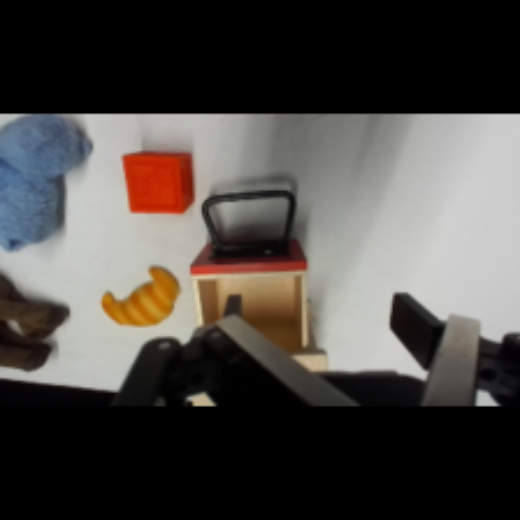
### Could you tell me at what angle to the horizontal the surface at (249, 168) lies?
0 deg

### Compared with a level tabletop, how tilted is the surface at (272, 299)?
2 deg

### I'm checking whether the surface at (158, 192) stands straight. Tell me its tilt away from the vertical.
87 deg

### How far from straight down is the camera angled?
23 deg

